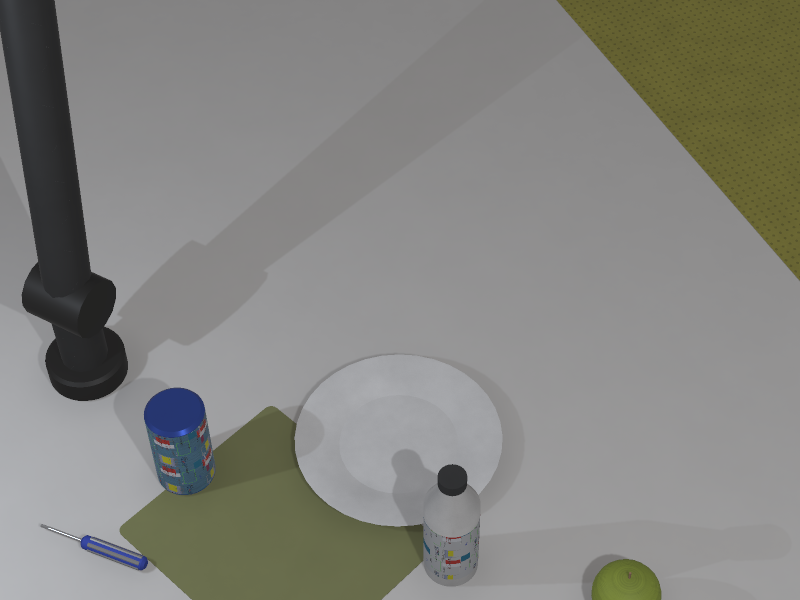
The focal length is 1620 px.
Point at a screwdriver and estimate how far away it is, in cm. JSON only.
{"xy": [107, 550], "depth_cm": 176.7}
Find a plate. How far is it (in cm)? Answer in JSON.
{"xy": [394, 436], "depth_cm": 187.0}
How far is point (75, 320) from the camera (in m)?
1.794
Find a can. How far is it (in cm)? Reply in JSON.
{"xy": [180, 440], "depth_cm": 174.2}
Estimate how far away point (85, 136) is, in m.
2.195
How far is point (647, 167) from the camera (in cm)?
214.3
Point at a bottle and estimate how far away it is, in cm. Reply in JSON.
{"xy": [451, 528], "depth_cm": 165.8}
